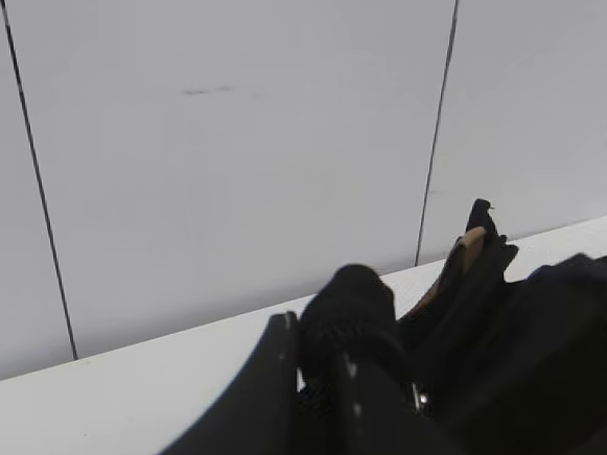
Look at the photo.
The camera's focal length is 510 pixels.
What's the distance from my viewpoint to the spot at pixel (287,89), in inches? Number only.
17.8

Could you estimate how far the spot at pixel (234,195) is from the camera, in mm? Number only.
480

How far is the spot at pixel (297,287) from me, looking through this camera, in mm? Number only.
572

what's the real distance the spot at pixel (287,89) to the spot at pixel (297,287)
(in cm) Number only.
22.4

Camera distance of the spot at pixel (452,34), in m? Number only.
0.504

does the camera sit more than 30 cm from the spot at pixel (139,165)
Yes.

